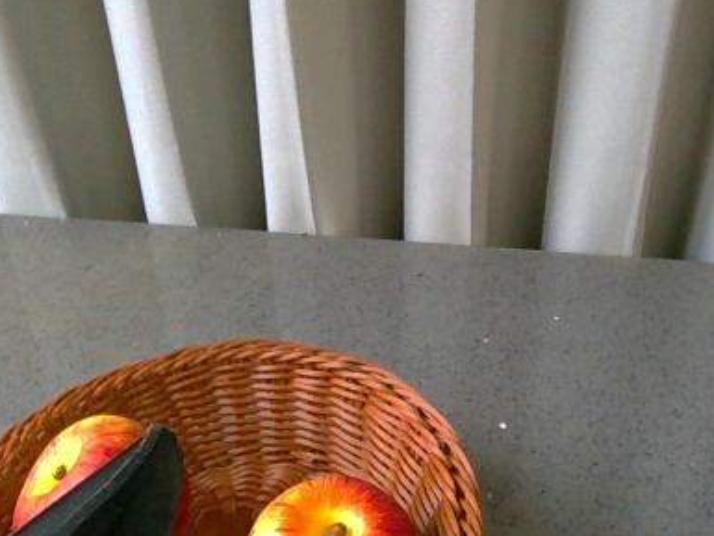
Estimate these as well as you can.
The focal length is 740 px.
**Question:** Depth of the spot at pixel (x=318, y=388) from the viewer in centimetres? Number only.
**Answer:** 40.8

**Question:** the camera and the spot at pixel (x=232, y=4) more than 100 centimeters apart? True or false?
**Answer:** false

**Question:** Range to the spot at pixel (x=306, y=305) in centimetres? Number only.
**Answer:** 59.3

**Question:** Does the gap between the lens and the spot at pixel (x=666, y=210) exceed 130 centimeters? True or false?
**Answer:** false

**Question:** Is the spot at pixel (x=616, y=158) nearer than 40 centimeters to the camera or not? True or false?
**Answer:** false

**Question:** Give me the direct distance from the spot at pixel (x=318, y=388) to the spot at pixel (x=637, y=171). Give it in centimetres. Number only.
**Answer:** 35.7

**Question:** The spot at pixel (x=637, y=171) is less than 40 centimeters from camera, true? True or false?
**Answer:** false

